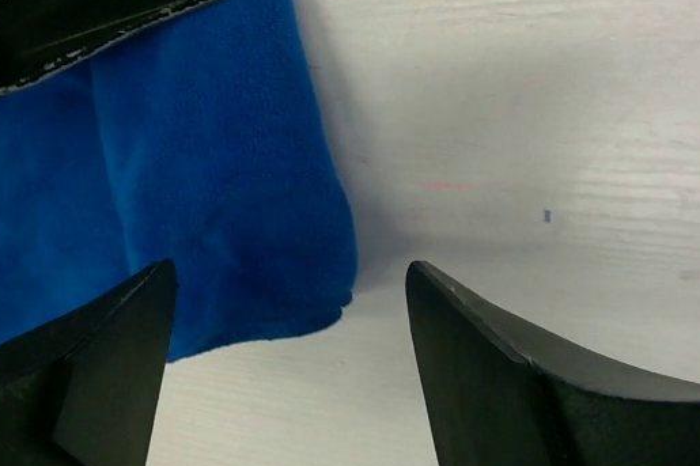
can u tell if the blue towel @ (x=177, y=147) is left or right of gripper left
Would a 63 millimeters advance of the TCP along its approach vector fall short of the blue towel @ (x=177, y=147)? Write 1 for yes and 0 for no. 0
